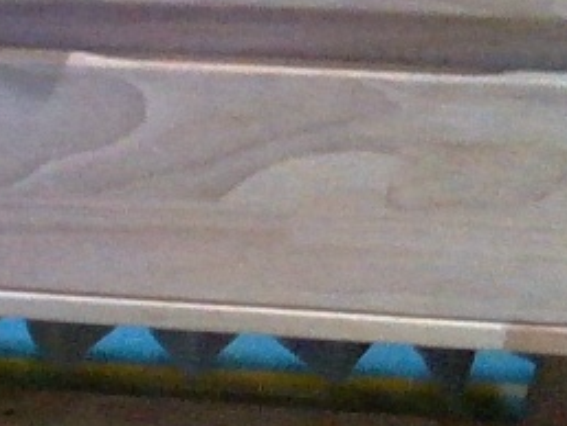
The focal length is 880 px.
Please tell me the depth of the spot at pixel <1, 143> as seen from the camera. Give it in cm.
40.5
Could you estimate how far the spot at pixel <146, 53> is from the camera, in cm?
38.4
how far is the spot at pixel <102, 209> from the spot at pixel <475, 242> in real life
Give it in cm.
18.2
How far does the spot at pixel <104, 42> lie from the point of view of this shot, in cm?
38.0
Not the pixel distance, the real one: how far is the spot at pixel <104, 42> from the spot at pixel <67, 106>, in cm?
3.7
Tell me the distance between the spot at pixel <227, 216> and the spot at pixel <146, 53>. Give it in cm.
9.2
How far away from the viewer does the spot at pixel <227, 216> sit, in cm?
43.0
